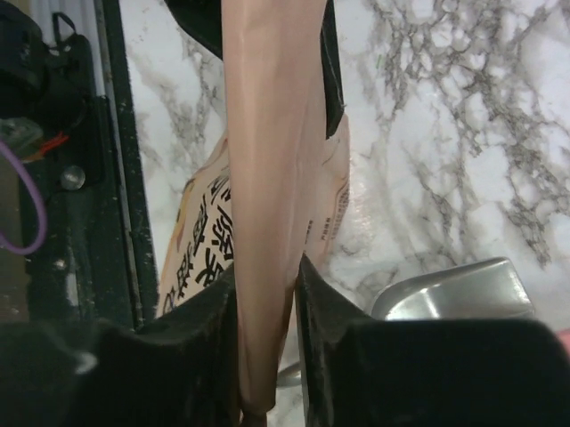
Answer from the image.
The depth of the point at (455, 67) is 14 inches.
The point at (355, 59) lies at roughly 15 inches from the camera.
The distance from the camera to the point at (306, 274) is 5 inches.
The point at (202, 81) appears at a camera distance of 16 inches.
